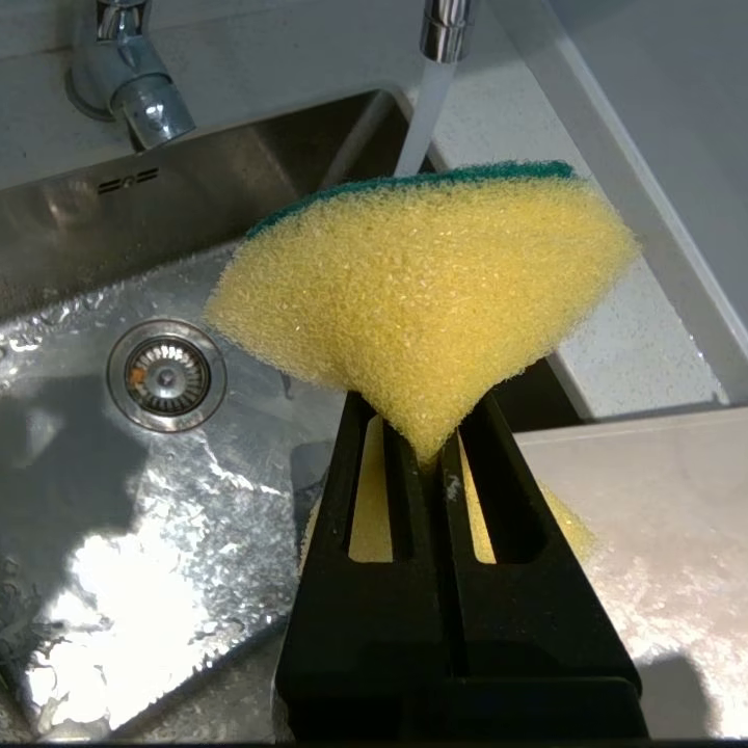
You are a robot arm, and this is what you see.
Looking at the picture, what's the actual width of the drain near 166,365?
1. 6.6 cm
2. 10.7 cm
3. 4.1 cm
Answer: 2.
